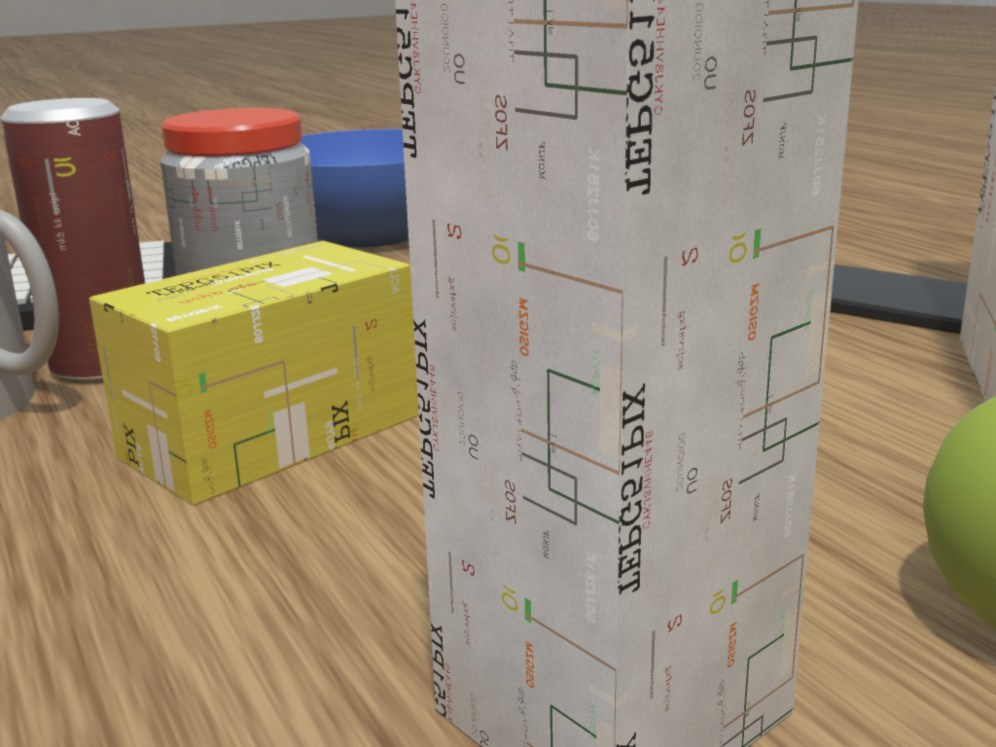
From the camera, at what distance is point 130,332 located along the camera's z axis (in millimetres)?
412

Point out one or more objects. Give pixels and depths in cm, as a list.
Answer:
- box (256,365): 42.1 cm
- jar (235,186): 55.0 cm

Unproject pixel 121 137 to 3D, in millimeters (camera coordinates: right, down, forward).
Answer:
(-182, -114, 519)

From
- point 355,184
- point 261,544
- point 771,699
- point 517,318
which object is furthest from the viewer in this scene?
point 355,184

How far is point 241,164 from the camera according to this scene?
0.548 metres

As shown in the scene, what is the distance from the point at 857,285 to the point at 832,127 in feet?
1.386

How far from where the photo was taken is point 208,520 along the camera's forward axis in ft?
1.331

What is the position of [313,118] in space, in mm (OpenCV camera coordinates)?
(-238, -330, 1393)

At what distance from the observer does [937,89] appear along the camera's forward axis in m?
1.494

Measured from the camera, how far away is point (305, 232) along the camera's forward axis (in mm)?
584

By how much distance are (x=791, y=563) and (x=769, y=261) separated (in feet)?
0.278

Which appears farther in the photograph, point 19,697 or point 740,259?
point 19,697

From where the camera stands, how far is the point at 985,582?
0.300 metres

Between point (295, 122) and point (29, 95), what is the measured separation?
133.8 cm

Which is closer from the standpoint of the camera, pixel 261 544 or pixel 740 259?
pixel 740 259

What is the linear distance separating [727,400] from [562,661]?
0.234 ft

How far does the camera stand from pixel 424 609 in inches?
13.68

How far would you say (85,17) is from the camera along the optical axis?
316.8cm
